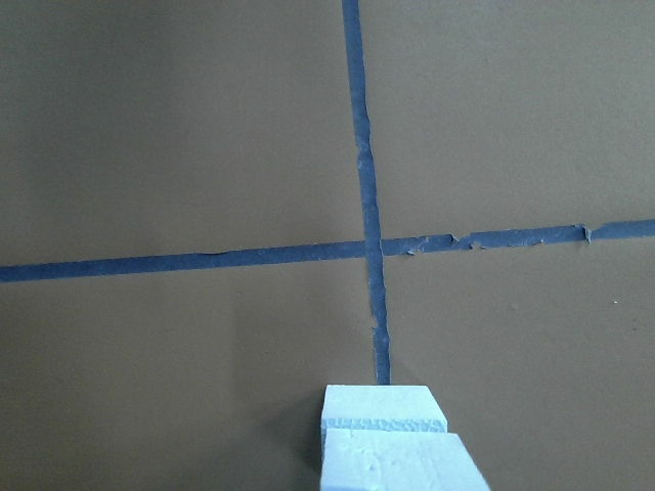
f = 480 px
What's the distance from my viewpoint to point (341,170)? Tell me briefly.
Approximately 28.6 cm.
What's the distance from my viewpoint to point (136,248)? Tell me briefly.
Approximately 28.7 cm.
What's the distance from my viewpoint to point (83,19)? Tell me briefly.
Approximately 29.1 cm.
What's the distance from my viewpoint to point (30,448)? Tell me briefly.
Approximately 28.6 cm.
What's the distance from my viewpoint to point (40,242)? Tell me briefly.
Approximately 28.9 cm.
What's the distance from my viewpoint to point (100,145)? Tell me briefly.
Approximately 28.9 cm.
From where this photo was taken, how far away is point (146,308)? Tell me briefly.
Maybe 28.6 cm.
what's the real distance point (341,170) to point (40,242)
Tell me briefly.
Straight line: 18.8 cm.
